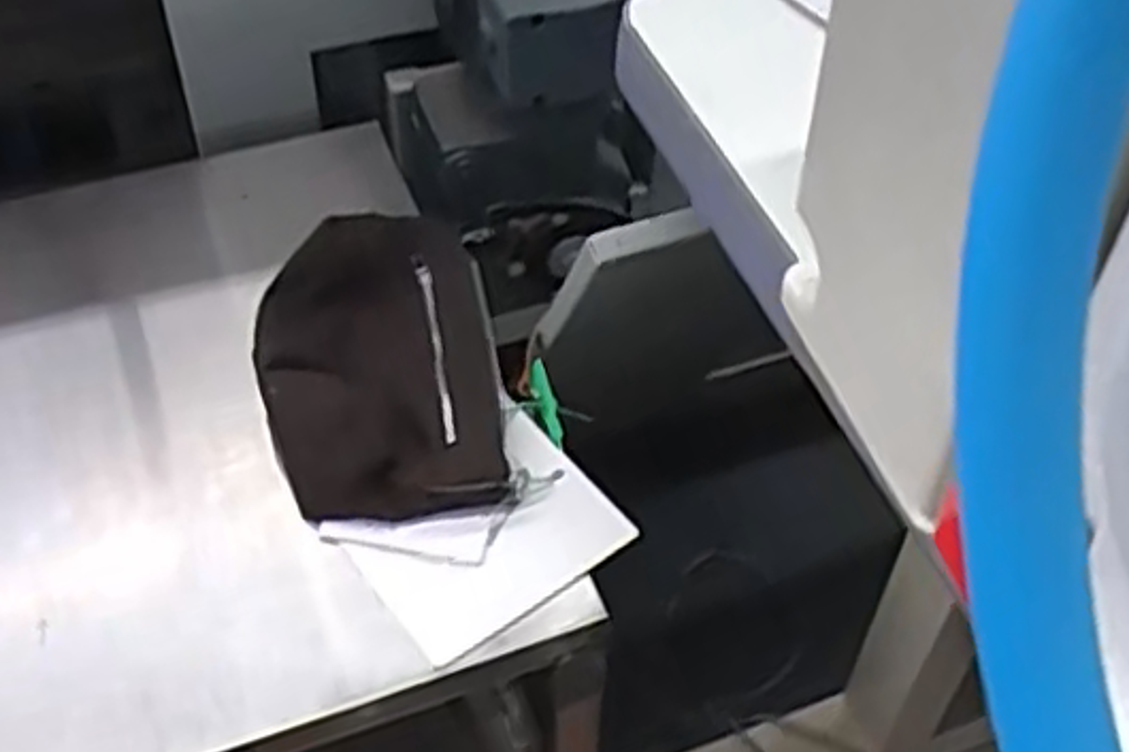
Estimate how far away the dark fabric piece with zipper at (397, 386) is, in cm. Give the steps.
Edges: (379, 213), (379, 522)
True size ~ 18.9 cm
Apparent size = 522 - 213 = 309 px
Focal length ~ 1280 px
Distance = focal length * true size / apparent size = 1280 * 18.9 / 309 = 78.3 cm
